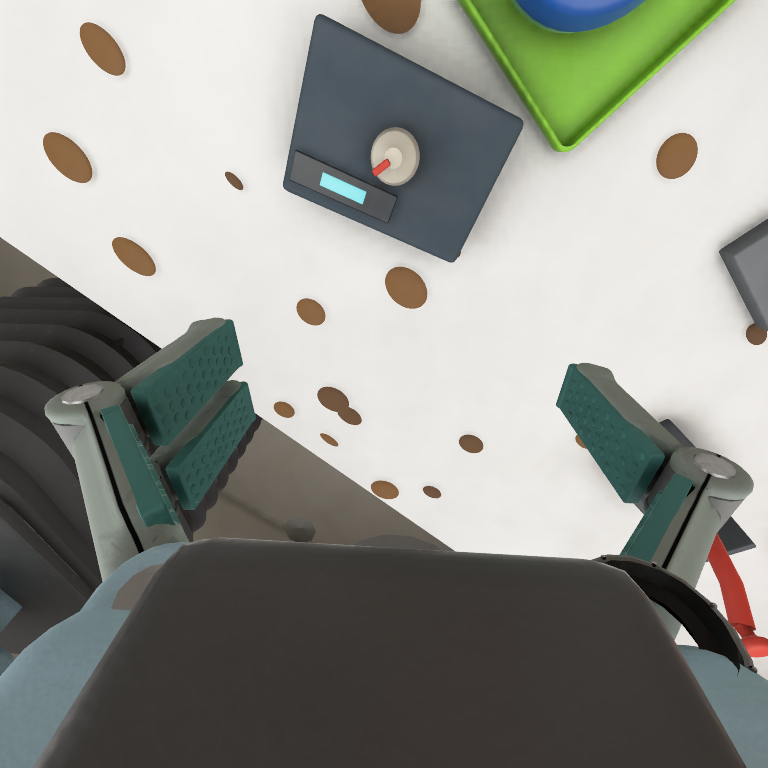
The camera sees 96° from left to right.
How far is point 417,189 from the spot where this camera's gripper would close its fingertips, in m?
0.156

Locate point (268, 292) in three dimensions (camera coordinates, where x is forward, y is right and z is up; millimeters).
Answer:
(325, -109, 86)

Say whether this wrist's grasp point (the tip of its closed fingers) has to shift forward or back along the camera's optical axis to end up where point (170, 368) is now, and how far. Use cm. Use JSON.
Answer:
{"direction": "back", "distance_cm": 4.0}

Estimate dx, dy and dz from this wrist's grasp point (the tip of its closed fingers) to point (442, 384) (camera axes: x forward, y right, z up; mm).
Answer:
(236, 56, -3)

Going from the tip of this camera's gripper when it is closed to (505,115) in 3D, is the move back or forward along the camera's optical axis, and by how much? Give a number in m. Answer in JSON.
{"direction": "forward", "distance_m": 0.068}

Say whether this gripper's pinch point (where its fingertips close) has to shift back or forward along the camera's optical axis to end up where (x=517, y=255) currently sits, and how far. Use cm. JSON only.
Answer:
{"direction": "forward", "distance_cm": 15.8}

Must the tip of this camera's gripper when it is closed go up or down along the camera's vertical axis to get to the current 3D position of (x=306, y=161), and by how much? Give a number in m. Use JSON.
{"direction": "up", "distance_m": 0.138}

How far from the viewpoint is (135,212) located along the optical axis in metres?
0.294

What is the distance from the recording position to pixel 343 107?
204mm

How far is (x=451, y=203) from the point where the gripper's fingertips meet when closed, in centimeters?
15.6

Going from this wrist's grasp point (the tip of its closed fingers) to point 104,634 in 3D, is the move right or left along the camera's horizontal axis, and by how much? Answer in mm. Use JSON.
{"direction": "left", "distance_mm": 36}

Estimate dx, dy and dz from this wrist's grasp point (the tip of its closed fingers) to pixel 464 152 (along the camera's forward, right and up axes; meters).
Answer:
(0.080, 0.043, 0.140)

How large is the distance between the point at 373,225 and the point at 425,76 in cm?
8.3

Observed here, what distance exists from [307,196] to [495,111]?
0.125 metres

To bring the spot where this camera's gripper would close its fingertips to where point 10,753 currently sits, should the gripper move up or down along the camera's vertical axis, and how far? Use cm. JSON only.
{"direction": "down", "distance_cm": 3.3}

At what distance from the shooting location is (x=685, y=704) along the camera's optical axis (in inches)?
0.63

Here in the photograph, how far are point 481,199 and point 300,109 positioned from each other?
0.123 meters

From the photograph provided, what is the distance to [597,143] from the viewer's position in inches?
9.62

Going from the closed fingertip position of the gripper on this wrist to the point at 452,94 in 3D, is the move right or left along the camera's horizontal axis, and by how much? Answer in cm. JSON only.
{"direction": "right", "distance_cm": 3.3}

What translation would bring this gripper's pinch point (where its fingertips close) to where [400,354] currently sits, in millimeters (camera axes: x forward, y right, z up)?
(219, 10, 28)
